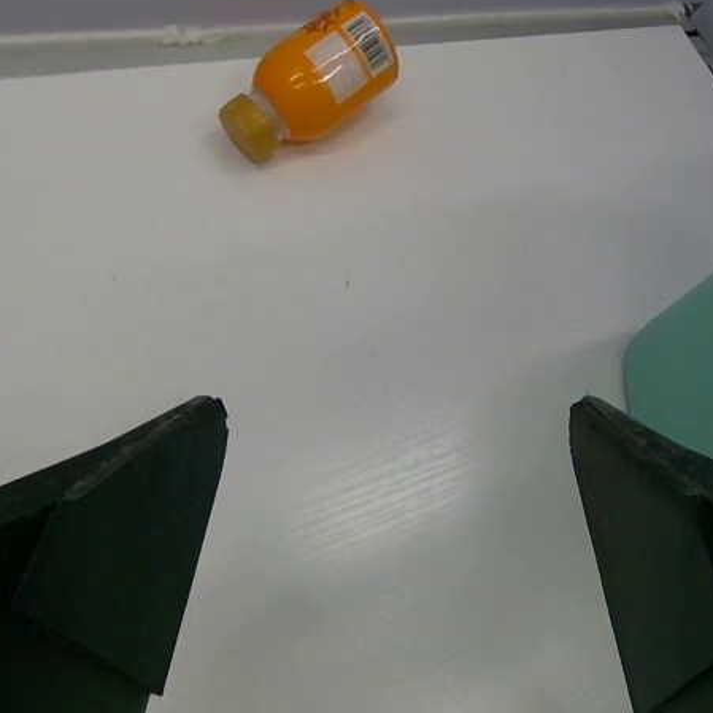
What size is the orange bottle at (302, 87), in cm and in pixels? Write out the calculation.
True size ≈ 12.3 cm
Opposite edges: (232, 141), (383, 27)
Size in the image = √((383 - 232)² + (141 - 27)²) = 189 px
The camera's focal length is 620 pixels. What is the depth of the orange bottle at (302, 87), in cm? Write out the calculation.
Distance from the camera = focal length · true size / size in the image = 620 · 12.3 / 189 = 40.3 cm
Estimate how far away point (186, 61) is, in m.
0.44
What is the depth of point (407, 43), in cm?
51.9
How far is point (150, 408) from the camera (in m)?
0.34
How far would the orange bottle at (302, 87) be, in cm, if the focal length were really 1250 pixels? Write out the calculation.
Distance from the camera = focal length · true size / size in the image = 1250 · 12.3 / 189 = 81.3 cm
